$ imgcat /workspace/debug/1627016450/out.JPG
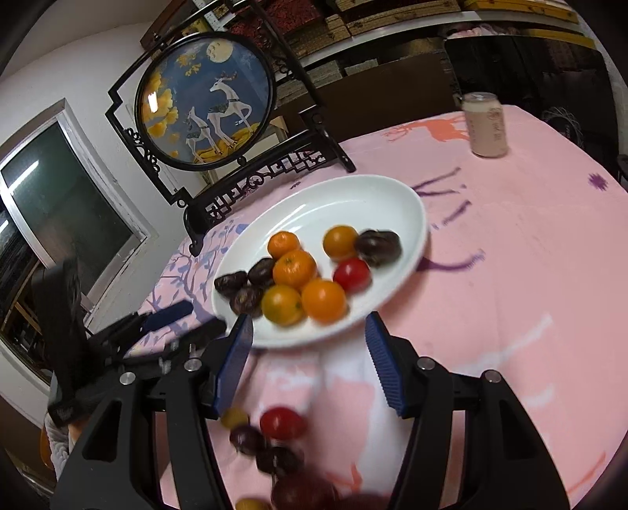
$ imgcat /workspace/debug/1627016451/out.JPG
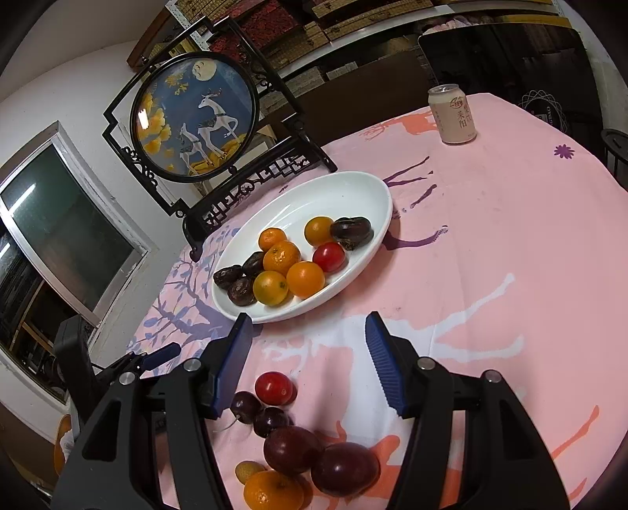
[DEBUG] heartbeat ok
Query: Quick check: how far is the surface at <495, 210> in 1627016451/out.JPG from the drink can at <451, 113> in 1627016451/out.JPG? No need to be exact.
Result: It's about 19 centimeters.
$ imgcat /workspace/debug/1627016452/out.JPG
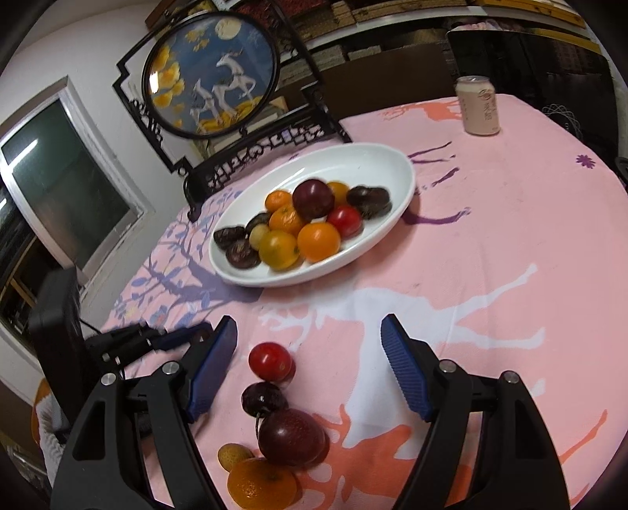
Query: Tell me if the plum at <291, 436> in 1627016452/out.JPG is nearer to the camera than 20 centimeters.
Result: yes
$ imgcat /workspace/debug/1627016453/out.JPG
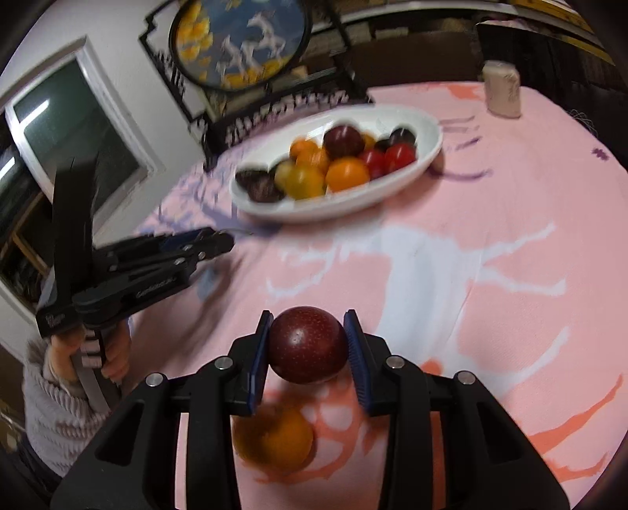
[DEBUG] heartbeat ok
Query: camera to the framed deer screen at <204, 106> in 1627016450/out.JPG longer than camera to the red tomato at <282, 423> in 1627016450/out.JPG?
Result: yes
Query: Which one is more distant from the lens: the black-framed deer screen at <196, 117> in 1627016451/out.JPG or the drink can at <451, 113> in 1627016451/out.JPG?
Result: I'd go with the black-framed deer screen.
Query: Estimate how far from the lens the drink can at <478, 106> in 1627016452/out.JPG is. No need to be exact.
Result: 23 centimeters, roughly.
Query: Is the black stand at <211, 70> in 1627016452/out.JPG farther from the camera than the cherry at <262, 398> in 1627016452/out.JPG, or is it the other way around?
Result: The farther one is the black stand.
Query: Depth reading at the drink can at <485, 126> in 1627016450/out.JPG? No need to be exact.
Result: Depth: 23 centimeters.
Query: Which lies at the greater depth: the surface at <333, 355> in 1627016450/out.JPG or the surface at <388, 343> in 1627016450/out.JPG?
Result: I'd go with the surface at <333, 355> in 1627016450/out.JPG.
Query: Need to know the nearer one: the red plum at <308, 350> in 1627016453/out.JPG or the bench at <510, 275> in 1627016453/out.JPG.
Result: The red plum is closest.
